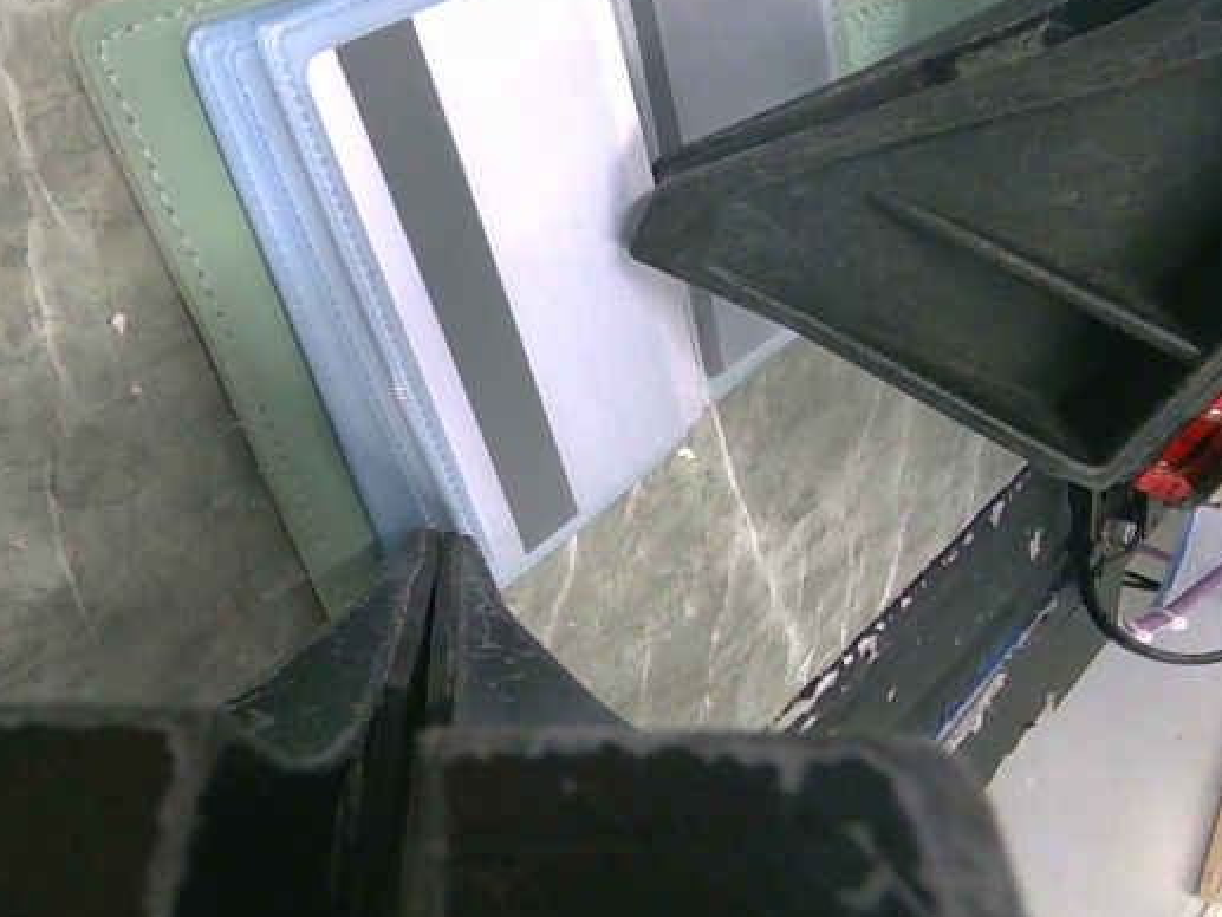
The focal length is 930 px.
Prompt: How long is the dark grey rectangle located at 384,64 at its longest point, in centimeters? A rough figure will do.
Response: 9cm.

